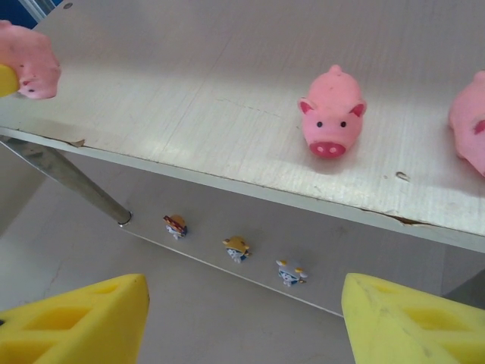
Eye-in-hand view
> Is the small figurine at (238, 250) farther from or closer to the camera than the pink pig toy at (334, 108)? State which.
farther
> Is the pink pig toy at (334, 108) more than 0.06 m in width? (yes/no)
no
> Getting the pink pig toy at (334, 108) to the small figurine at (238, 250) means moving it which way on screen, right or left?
left
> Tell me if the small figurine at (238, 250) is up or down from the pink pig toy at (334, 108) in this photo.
down
